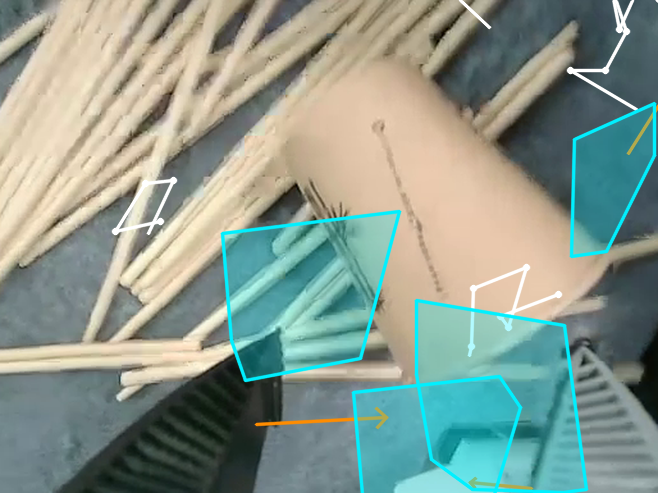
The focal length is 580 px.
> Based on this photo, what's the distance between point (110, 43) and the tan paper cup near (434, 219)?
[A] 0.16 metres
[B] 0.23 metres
A
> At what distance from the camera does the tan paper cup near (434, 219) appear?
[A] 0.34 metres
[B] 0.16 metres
B
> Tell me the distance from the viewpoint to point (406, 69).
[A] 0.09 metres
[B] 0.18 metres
B
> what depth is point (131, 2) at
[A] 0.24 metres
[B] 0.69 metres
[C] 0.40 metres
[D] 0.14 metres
A
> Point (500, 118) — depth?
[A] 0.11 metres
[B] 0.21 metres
B
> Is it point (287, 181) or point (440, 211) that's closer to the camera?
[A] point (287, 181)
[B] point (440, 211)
B
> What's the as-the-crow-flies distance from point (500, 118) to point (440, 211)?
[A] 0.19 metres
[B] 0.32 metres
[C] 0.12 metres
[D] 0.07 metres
D
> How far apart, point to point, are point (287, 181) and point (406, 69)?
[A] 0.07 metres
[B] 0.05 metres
A
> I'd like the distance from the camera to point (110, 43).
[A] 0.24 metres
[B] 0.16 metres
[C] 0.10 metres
A
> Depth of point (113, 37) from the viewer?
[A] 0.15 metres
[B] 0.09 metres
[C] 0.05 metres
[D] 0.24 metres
D
